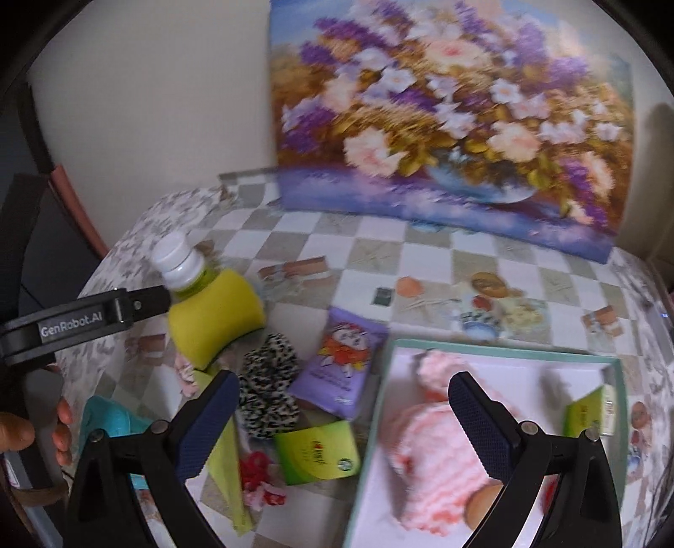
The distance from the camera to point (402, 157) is 312mm.
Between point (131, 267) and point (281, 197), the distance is 345mm.
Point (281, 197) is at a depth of 447mm.
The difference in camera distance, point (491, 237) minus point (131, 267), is -71mm.
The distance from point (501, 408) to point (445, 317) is 199mm.
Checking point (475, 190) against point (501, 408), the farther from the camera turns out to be point (475, 190).
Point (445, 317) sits 264mm from the camera.
